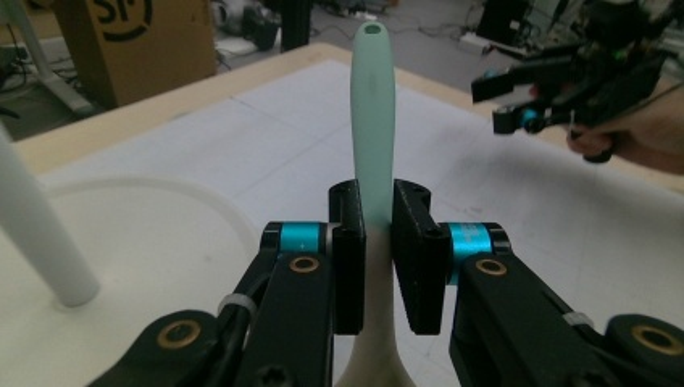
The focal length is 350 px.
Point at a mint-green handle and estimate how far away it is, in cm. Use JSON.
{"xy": [371, 62], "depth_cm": 13.0}
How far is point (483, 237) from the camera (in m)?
0.079
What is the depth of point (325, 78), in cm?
47.9
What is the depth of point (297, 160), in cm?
32.9
